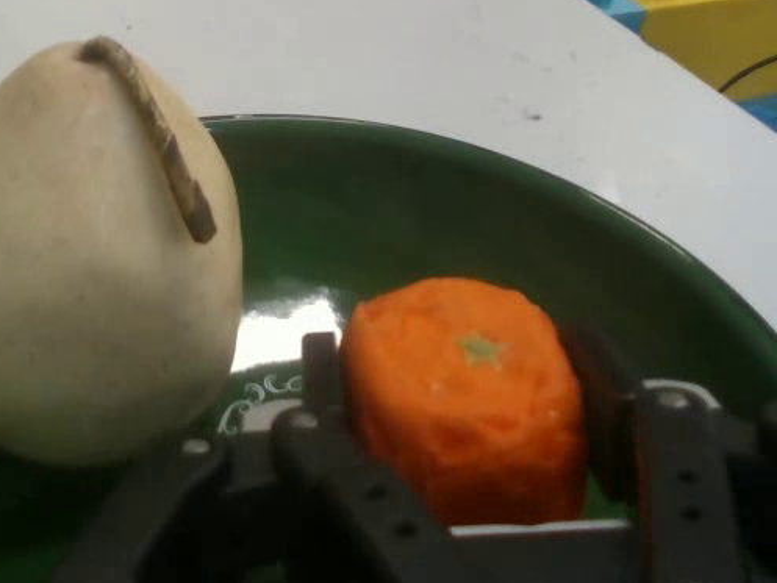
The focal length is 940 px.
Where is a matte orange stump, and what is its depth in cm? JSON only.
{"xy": [466, 389], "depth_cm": 16.9}
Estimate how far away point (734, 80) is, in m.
1.18
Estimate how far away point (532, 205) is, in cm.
26.3
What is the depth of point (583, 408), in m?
0.17
